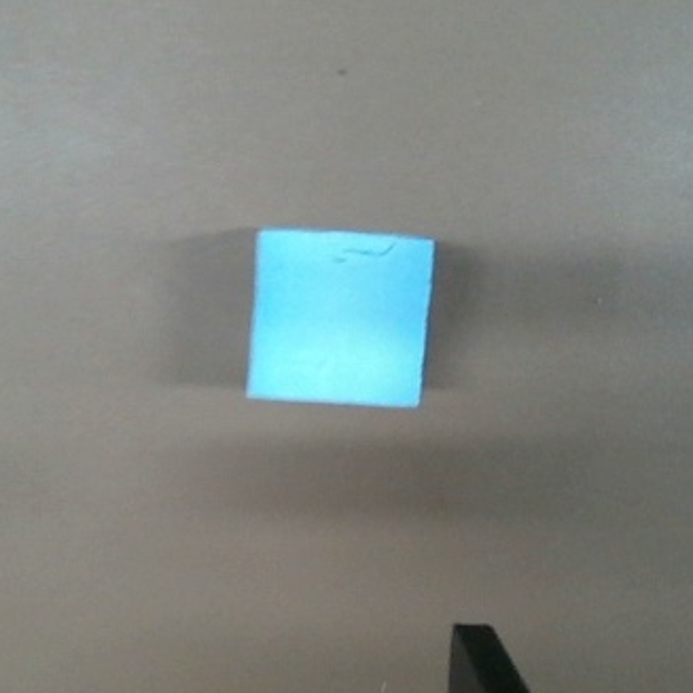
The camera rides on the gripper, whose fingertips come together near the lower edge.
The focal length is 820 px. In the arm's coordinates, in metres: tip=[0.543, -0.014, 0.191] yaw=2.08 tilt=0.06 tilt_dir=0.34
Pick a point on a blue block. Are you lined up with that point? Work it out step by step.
Blue block: at (344, 314)
Going straight down, the gripper lands at: (241, 441)
Gap right in the picture ≈ 0.039 m
Gap up in the picture ≈ 0.060 m
Picture right, in the arm's axes = (cos(yaw), sin(yaw)) = (cos(2.08), sin(2.08)) = (-0.487, 0.873)
Picture up, in the arm's axes = (-sin(yaw), cos(yaw)) = (-0.873, -0.487)
Move = gap right × picture right + gap up × picture up = 0.039 × (-0.487, 0.873) + 0.060 × (-0.873, -0.487) = (-0.071, 0.005) m
Target = tip + move = (0.543, -0.014) + (-0.071, 0.005) = (0.472, -0.009) m
Distance to move = √((-0.071)² + 0.005²) = 0.071 m
Lined up (within 0.02 m)? 0.071 ≥ 0.02, so no
